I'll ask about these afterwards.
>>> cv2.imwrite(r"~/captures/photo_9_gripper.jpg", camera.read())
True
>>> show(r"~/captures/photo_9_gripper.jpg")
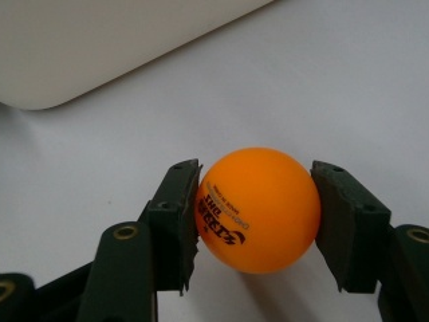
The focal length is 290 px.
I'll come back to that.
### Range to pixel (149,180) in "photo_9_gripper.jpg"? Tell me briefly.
About 15.2 centimeters.

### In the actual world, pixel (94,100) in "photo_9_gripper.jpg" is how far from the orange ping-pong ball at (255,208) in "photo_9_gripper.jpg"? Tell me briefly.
Approximately 15.0 centimeters.

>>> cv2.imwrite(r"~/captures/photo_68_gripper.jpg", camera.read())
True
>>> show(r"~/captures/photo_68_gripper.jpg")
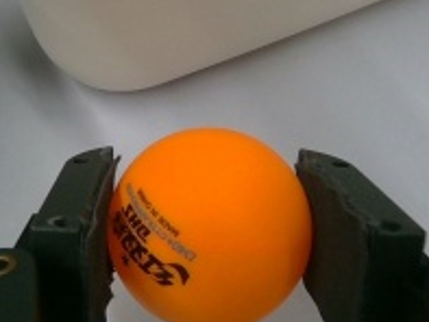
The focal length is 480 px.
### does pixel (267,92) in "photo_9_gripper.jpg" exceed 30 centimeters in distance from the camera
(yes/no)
No.

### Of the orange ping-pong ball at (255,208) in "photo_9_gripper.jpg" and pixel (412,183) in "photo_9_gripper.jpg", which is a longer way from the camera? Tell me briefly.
It's pixel (412,183) in "photo_9_gripper.jpg".

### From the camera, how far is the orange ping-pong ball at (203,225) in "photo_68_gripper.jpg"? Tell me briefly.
The orange ping-pong ball at (203,225) in "photo_68_gripper.jpg" sits about 7.0 centimeters away.

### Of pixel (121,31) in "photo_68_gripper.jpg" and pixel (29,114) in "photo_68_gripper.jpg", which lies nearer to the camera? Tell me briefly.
Pixel (121,31) in "photo_68_gripper.jpg" sits closer.

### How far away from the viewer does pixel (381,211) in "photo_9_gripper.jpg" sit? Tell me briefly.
6.1 centimeters or so.

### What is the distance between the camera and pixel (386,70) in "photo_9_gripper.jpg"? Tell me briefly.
About 17.7 centimeters.

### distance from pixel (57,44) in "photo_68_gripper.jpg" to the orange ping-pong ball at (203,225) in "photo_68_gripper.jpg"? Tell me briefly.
Around 9.9 centimeters, point to point.

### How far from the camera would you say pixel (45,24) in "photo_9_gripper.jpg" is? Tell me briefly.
13.6 centimeters.

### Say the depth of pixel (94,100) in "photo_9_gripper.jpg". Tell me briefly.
Roughly 18.3 centimeters from the viewpoint.

